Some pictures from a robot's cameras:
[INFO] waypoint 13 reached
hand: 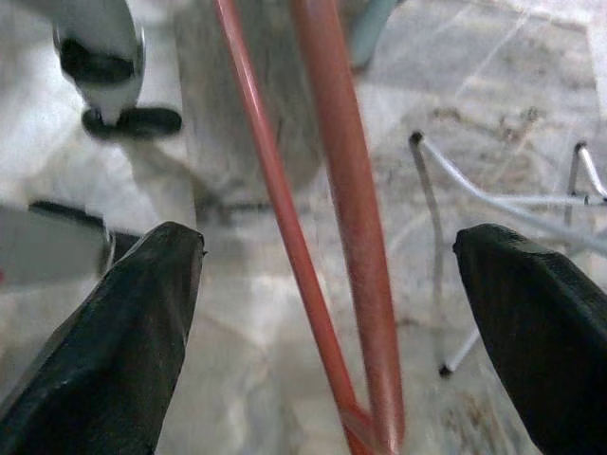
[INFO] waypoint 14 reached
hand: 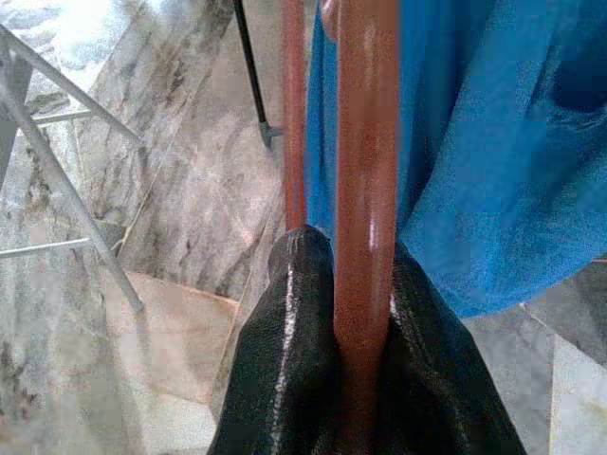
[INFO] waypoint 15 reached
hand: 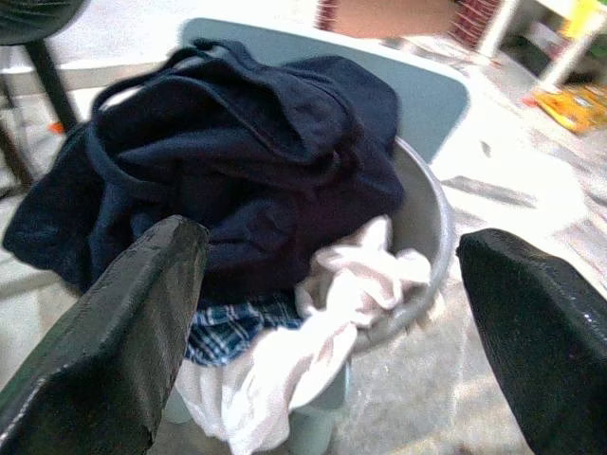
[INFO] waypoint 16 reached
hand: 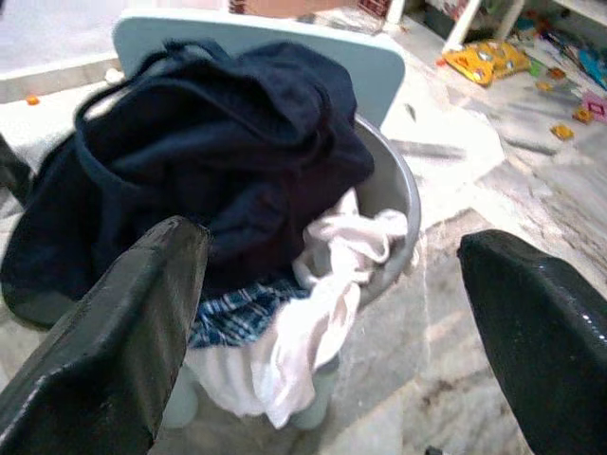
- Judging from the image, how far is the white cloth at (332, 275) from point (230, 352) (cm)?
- around 9.7 cm
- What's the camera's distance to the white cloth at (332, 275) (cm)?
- around 31.1 cm
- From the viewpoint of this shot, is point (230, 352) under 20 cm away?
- no
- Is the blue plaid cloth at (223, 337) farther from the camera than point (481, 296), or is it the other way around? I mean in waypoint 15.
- the blue plaid cloth at (223, 337)
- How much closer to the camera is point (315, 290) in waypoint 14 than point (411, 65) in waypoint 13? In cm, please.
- 92.2 cm
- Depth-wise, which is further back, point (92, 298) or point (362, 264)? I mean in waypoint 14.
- point (92, 298)
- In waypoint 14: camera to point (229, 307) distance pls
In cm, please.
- around 80.1 cm
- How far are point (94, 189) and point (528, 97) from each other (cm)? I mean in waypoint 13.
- around 112.5 cm
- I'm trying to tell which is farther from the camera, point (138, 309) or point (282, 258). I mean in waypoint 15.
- point (282, 258)
